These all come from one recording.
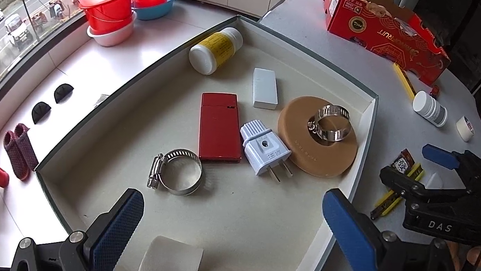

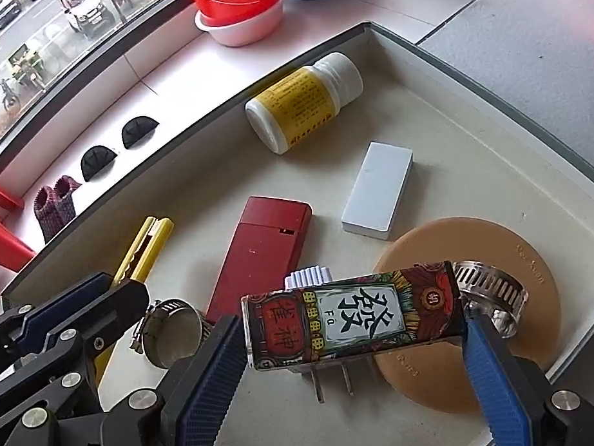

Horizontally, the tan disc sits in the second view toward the right.
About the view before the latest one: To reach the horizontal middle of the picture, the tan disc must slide left.
